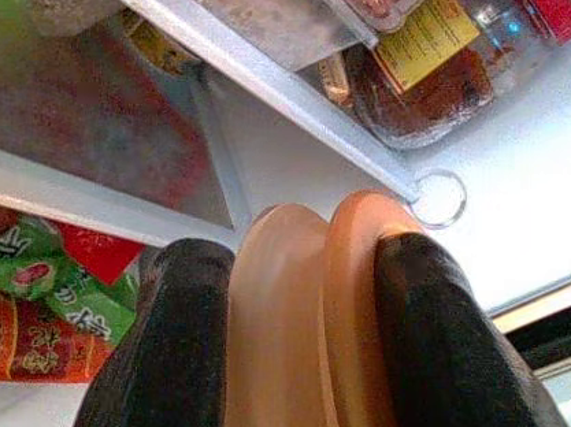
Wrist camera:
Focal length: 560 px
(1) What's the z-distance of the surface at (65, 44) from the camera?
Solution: 0.441 meters
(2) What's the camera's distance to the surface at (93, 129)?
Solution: 0.416 meters
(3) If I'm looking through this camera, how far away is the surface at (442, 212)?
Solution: 0.463 meters
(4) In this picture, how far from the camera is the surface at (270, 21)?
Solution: 0.262 meters
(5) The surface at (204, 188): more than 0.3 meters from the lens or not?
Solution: yes
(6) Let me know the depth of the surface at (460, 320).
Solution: 0.067 meters
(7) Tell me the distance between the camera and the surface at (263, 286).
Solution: 0.085 meters
